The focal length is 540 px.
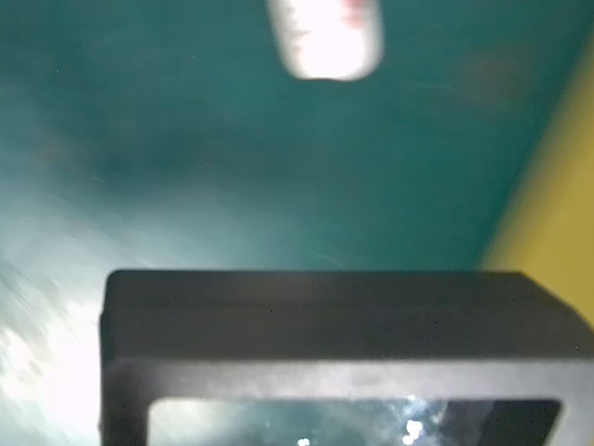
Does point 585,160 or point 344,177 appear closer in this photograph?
point 344,177

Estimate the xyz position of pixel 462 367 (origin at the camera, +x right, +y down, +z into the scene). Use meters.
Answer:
(0.021, 0.018, 0.084)

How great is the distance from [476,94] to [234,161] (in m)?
0.07

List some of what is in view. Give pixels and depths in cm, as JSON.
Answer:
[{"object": "black brooch box", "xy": [349, 377], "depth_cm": 7.9}]

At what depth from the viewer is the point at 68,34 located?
118 millimetres

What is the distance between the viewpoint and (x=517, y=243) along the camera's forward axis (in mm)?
202

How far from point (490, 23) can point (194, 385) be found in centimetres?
13.5

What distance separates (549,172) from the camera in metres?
0.20

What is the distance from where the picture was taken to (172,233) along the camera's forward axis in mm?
149

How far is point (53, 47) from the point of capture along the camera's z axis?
0.387 ft

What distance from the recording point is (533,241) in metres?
0.20

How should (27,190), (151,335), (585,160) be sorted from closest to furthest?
(151,335), (27,190), (585,160)

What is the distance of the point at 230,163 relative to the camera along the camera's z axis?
149 mm

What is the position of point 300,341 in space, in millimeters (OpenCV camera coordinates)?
(0, 15, 79)

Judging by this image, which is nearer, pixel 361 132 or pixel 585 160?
pixel 361 132

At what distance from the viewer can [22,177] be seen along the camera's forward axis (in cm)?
12.5

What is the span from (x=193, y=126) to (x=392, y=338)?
0.259ft

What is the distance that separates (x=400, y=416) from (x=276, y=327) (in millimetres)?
29
